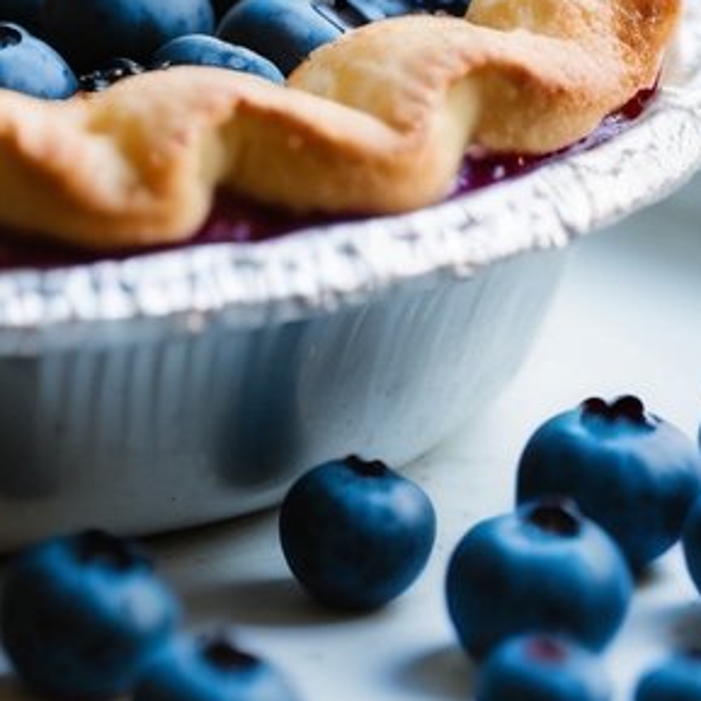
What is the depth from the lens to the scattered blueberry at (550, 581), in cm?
76.4
